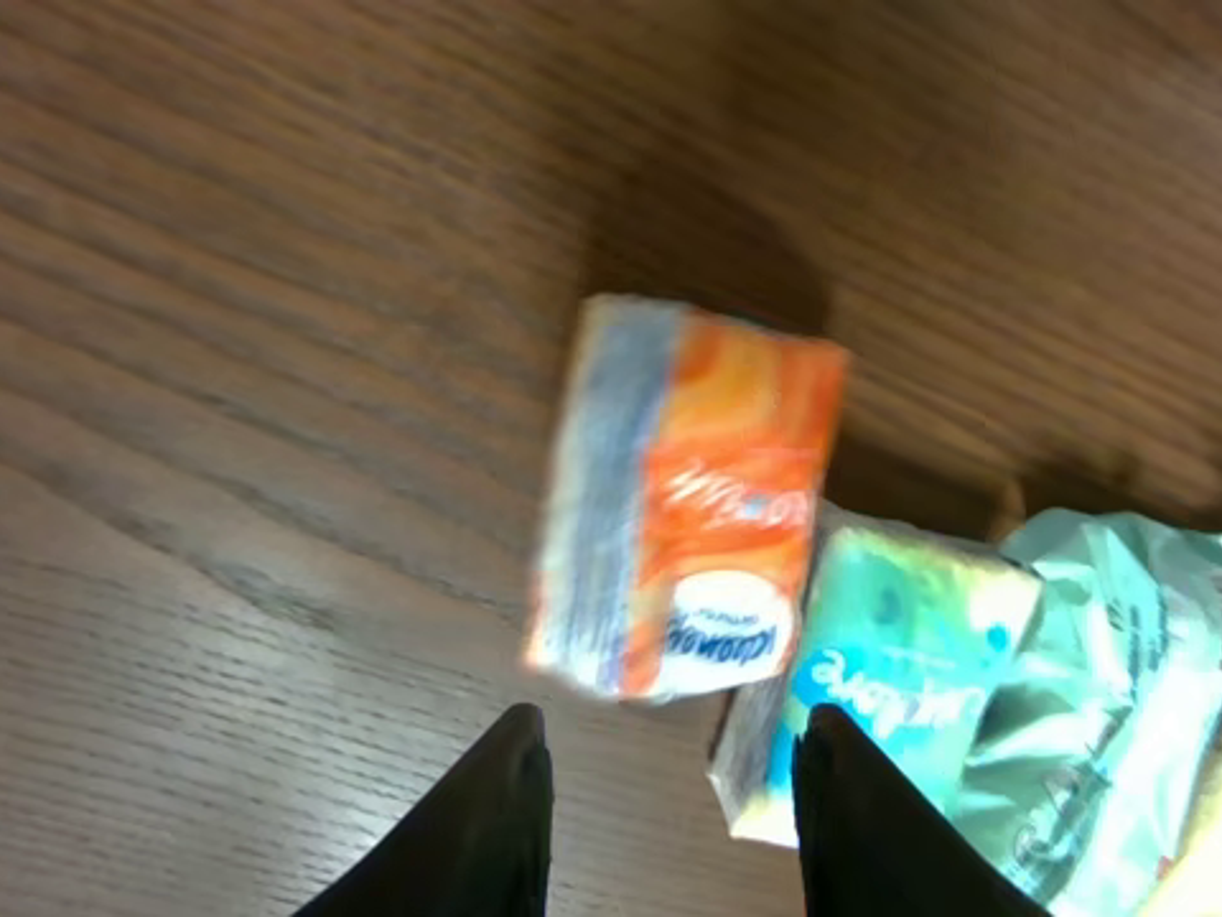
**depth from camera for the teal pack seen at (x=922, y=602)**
16.9 cm

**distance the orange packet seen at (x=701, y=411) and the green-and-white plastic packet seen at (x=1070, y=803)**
12.7 cm

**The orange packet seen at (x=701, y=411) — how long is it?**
7.5 cm

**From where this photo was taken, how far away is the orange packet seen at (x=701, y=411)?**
15.5 cm

